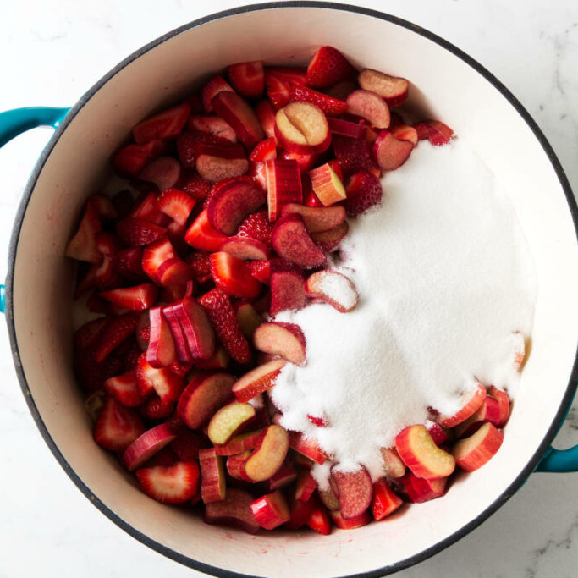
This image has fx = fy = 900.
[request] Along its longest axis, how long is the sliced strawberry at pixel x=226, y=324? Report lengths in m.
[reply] Around 0.039 m.
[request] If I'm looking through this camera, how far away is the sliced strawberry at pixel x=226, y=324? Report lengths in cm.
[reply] Around 43.3 cm.
